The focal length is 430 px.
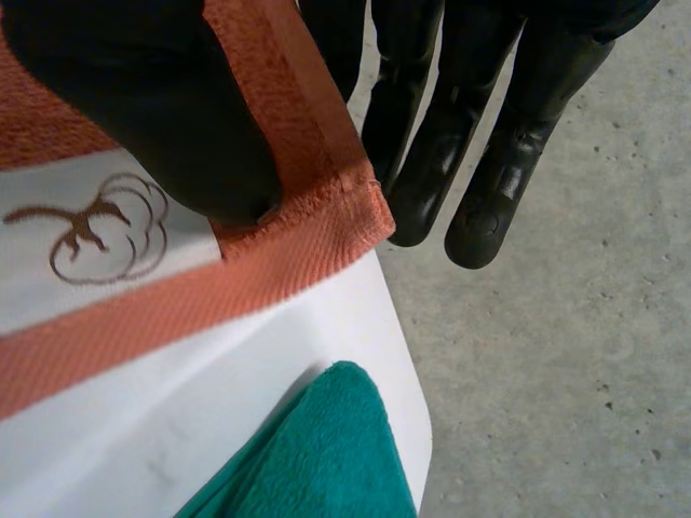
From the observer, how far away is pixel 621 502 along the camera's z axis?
0.506 metres

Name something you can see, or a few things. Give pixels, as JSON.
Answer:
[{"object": "white label", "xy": [97, 260]}]

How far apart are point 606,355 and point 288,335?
15.13 inches

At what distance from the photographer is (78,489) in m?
0.146

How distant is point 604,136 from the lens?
43.0cm

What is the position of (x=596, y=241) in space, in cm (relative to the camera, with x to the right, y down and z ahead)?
(27.3, -1.5, 45.3)

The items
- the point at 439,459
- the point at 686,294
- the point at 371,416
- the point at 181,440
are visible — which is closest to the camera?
the point at 181,440

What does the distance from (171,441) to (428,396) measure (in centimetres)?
43.4

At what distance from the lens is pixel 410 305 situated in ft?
1.773

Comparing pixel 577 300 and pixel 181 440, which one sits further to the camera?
pixel 577 300

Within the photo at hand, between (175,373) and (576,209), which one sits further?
(576,209)

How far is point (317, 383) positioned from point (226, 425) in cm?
6.1

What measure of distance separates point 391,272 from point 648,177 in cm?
28.9

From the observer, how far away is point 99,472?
0.153 m

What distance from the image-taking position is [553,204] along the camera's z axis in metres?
0.460

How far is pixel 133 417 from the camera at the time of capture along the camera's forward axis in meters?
0.172

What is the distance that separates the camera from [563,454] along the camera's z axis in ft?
1.698

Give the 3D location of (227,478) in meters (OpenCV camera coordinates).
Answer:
(-0.054, 0.106, 0.201)
